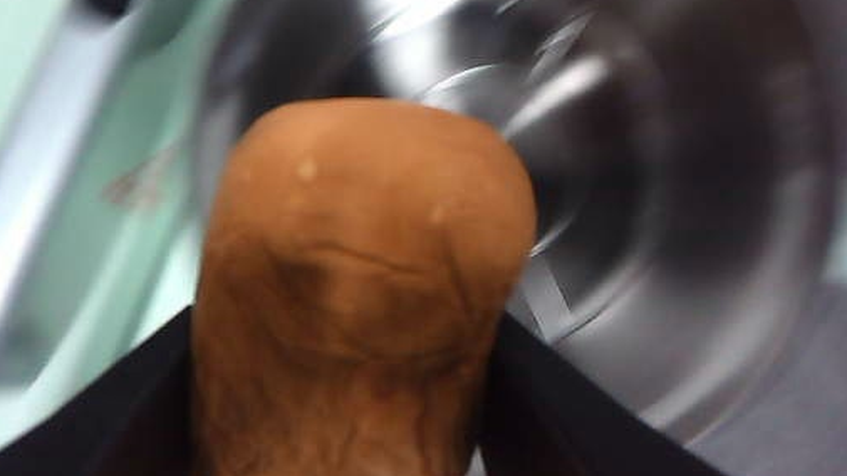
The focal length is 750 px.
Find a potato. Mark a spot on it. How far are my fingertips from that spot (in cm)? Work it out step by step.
Where the fingertips would meet: pixel (336, 328), depth ~ 12.3 cm
Potato: pixel (371, 237), depth ~ 9.6 cm
Forward = object depth - fingertip depth = 9.6 - 12.3 = -2.7 cm
Right of the fingertips ~ 0.4 cm
Down from the fingertips ~ -1.8 cm
Distance = sqrt(forward**2 + right**2 + down**2) = sqrt((-2.7)**2 + 0.4**2 + (-1.8)**2) = 3.3 cm
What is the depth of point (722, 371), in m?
0.18
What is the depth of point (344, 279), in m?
0.10
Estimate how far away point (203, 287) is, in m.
0.10
